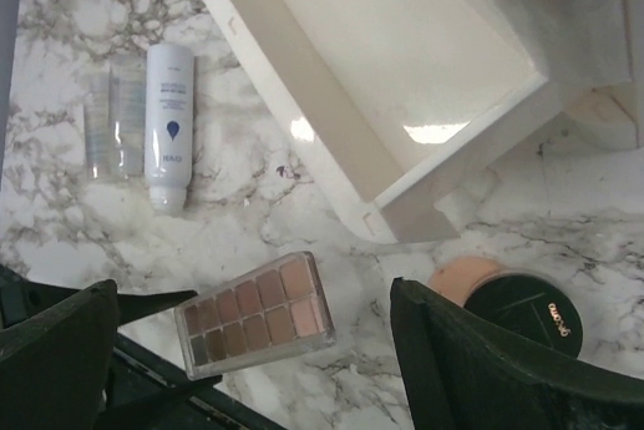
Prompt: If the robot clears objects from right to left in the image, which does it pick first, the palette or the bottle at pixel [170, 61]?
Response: the palette

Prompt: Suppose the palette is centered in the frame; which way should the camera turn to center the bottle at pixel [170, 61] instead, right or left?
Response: left

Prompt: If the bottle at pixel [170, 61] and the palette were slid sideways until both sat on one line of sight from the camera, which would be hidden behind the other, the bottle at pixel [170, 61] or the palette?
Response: the bottle

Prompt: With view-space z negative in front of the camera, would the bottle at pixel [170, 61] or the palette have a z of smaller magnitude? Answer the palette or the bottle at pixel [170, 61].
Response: the palette

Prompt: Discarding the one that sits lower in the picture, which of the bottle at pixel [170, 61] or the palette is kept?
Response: the bottle

